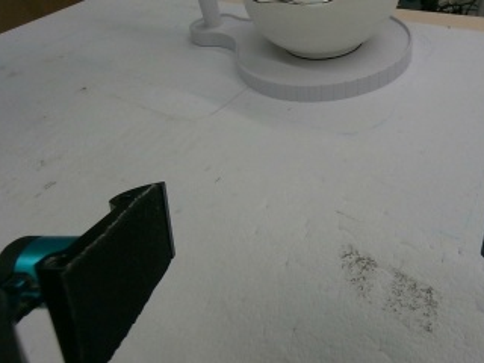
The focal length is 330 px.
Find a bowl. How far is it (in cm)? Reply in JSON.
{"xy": [319, 24], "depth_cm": 24.3}
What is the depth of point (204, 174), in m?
0.22
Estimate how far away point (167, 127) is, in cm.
26.8
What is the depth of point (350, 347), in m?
0.14
